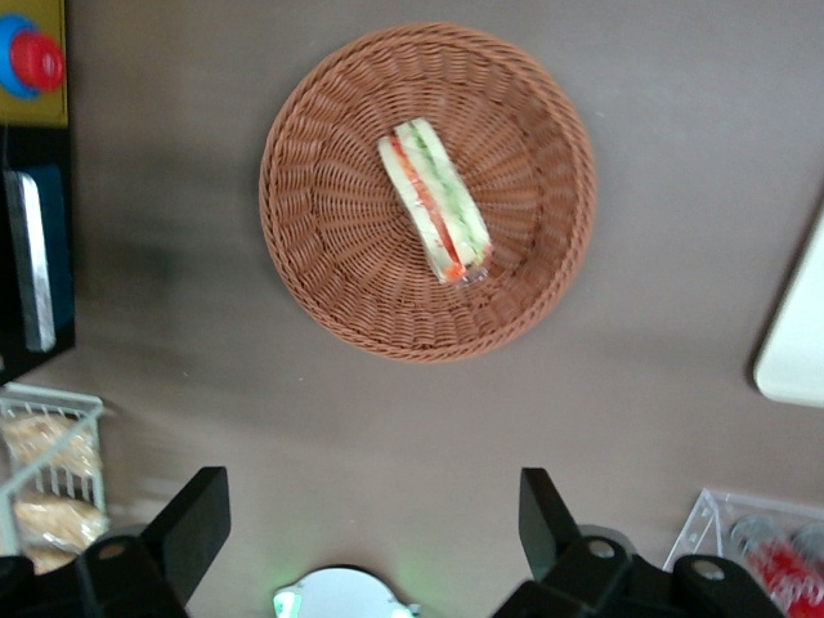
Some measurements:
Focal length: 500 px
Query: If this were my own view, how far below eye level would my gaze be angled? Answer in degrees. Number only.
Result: 69
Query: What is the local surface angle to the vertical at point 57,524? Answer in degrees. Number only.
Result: 86
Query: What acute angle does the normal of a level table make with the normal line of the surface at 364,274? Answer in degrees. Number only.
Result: 4
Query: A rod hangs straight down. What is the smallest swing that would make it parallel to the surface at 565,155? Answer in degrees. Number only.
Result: 28
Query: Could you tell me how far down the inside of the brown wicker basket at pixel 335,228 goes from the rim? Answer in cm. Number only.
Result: 4
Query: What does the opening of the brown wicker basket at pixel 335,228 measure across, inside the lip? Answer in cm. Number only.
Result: 27
